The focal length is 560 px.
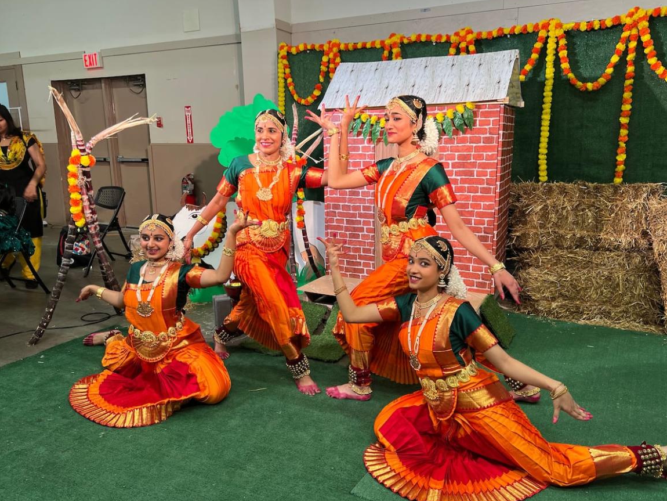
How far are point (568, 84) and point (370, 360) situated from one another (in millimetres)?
3655

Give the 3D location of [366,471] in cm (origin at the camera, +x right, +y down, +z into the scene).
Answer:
(16, 107, 272)

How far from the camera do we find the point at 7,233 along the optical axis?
548cm

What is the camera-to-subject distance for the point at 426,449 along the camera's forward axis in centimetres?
268

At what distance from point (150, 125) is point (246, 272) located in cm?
557

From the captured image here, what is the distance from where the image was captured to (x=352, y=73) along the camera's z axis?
17.7 feet

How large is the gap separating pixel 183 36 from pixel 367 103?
151 inches

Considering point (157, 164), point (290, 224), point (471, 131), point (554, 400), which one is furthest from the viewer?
point (157, 164)

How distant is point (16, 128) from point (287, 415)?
477 centimetres

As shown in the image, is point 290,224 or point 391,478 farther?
point 290,224

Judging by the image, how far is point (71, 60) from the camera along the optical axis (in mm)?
8713

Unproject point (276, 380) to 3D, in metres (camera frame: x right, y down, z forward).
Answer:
(-0.38, 0.87, 3.76)

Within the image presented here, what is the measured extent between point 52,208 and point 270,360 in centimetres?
711

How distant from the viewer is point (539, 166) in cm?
558

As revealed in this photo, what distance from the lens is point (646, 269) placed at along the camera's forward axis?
4.61 m

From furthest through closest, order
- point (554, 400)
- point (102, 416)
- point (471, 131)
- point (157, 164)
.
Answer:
point (157, 164) > point (471, 131) > point (102, 416) > point (554, 400)

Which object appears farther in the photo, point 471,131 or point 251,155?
point 471,131

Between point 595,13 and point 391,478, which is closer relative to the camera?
point 391,478

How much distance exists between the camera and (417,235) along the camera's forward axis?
306 cm

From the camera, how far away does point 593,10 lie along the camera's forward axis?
523 cm

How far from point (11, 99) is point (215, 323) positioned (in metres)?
7.23

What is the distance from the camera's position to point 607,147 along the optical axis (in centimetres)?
536

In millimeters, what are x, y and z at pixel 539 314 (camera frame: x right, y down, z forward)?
(1803, 563, 4883)
